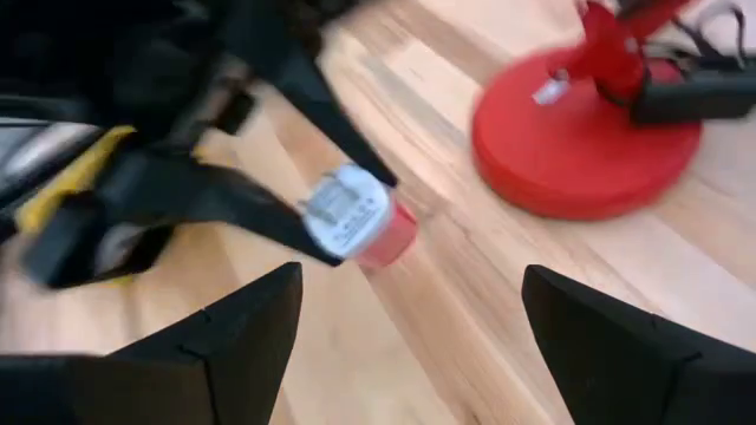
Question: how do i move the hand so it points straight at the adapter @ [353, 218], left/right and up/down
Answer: left by 0.019 meters; up by 0.007 meters

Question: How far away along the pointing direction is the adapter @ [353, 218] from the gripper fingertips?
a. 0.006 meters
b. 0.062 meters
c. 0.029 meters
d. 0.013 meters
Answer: c

